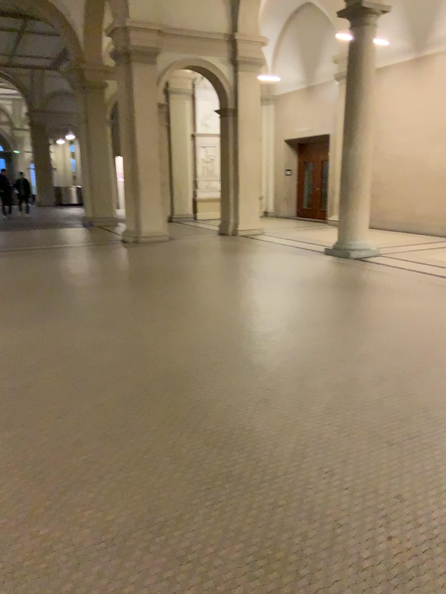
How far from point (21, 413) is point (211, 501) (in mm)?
1583

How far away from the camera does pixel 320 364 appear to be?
3.99 meters

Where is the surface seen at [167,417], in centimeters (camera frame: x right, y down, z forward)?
(-35, 81, 314)

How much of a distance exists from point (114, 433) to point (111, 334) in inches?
78.5

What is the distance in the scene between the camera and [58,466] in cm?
263

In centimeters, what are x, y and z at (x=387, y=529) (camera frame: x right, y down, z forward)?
(72, 103, 213)

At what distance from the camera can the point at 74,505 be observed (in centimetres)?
231

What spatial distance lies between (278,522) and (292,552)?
0.18 metres

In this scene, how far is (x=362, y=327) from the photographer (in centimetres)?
491

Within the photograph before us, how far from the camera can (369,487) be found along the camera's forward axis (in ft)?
7.93

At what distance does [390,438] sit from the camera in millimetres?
2854

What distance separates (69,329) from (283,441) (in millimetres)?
2888

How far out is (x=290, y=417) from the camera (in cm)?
313

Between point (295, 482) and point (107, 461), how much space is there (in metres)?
1.01

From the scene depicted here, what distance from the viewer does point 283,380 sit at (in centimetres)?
369

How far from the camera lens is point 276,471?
8.41ft

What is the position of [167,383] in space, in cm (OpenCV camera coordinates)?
(-41, 69, 369)

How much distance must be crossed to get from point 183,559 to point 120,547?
27 centimetres
